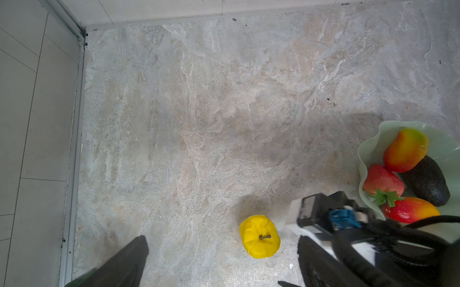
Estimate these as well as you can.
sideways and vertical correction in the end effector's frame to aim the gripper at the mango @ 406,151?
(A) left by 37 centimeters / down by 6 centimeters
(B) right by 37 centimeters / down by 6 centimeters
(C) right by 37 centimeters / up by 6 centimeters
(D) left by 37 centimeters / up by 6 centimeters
B
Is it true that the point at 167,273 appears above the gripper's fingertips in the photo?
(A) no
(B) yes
A
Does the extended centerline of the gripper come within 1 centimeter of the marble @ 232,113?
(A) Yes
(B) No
B
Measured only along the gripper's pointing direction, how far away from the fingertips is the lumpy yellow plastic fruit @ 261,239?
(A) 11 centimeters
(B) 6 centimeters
A
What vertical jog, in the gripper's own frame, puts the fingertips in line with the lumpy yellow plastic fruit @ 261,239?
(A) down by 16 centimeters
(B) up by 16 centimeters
A
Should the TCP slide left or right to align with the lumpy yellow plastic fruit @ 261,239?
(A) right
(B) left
A
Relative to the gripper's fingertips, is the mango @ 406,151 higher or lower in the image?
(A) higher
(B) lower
A
